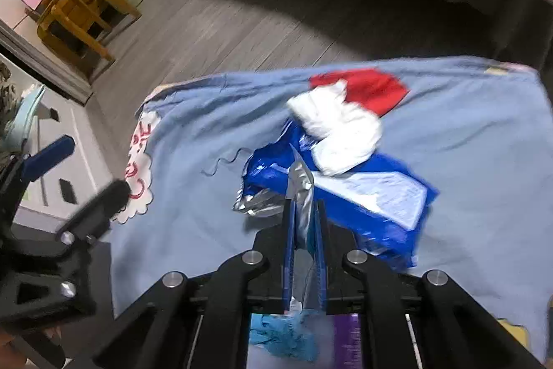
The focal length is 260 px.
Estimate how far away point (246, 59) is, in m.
0.61
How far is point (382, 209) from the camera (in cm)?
15.2
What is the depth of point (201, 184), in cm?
24.9
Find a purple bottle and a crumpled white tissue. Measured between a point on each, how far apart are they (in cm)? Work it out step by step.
Purple bottle: pixel (347, 357), depth ≈ 13.9 cm
Crumpled white tissue: pixel (341, 129), depth ≈ 20.3 cm
Gap in the image plane ≈ 16.9 cm
Depth gap = 20.3 - 13.9 = 6.4 cm
Total distance = sqrt(gap in the image plane^2 + depth gap^2) = sqrt(16.9^2 + 6.4^2) = 18.1 cm
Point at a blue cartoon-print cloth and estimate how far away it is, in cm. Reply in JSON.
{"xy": [474, 133], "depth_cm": 19.4}
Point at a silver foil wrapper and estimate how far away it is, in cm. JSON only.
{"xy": [301, 183], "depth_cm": 12.4}
